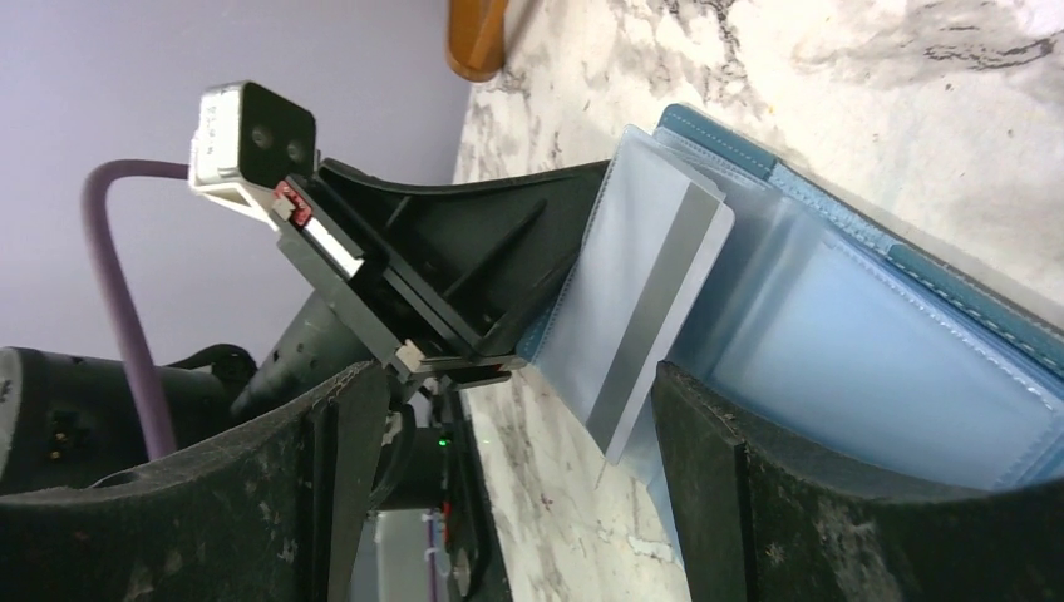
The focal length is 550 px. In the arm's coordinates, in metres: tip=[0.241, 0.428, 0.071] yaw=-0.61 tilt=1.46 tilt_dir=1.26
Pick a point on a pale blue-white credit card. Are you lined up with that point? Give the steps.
Pale blue-white credit card: pixel (654, 302)
Going straight down, the gripper lands at: (617, 381)
Error right in the picture: about 0.022 m
Error up in the picture: about 0.016 m
Picture right, in the arm's axes = (cos(yaw), sin(yaw)) = (cos(-0.61), sin(-0.61)) = (0.820, -0.573)
Picture up, in the arm's axes = (-sin(yaw), cos(yaw)) = (0.573, 0.820)
Move = error right * picture right + error up * picture up = 0.022 * (0.820, -0.573) + 0.016 * (0.573, 0.820) = (0.027, 0.001) m
New position = tip + move = (0.241, 0.428) + (0.027, 0.001) = (0.268, 0.429) m
Distance to move = sqrt(0.027^2 + 0.001^2) = 0.027 m
Lined up (within 0.02 m)? 0.027 >= 0.02, so no
